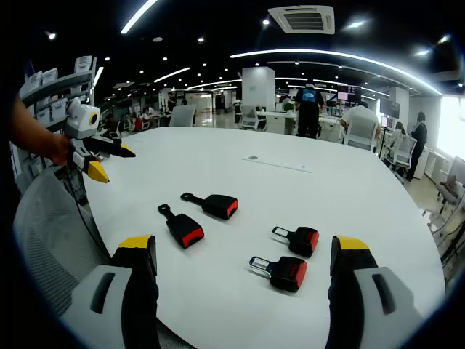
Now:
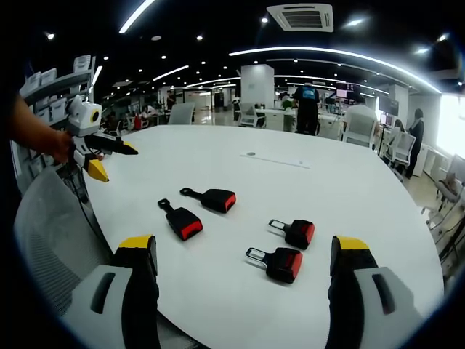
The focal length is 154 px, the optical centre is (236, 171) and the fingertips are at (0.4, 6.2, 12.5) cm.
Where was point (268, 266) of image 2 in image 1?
[272, 275]
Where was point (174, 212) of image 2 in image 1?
[175, 218]
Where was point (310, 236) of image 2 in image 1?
[314, 244]
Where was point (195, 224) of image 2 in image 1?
[196, 231]
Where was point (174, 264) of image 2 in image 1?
[174, 270]
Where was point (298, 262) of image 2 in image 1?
[303, 271]
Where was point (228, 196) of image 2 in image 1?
[230, 202]
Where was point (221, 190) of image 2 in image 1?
[223, 196]
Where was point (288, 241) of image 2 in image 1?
[292, 249]
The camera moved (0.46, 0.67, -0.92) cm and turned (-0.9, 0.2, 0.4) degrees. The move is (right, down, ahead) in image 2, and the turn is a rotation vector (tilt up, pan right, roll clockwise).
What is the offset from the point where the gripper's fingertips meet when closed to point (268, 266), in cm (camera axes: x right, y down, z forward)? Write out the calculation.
Same point in image 1: (272, 275)
Lens distortion: too large to triangulate
Depth by eye ≈ 19.6 cm
Right of the camera ≈ 4.7 cm
Down from the camera ≈ 14.2 cm
From the fingertips = (right, down, depth) - fingertips = (4.7, 14.2, 19.6) - (0.4, 6.2, 12.5) = (4.3, 8.0, 7.1) cm
Between the fingers? no
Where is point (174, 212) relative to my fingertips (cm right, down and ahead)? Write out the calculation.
Same point in image 1: (175, 218)
Lens distortion: small
Without the rotation = (175, 218) rotated by (0.9, -0.2, -0.4) degrees = (175, 216)
Disparity in y = 216 - 212 = 4 px, too small to triangulate
Depth by eye ≈ 29.6 cm
Right of the camera ≈ -13.0 cm
Down from the camera ≈ 8.5 cm
From the fingertips = (right, down, depth) - fingertips = (-13.0, 8.5, 29.6) - (0.4, 6.2, 12.5) = (-13.4, 2.3, 17.1) cm
Between the fingers? no
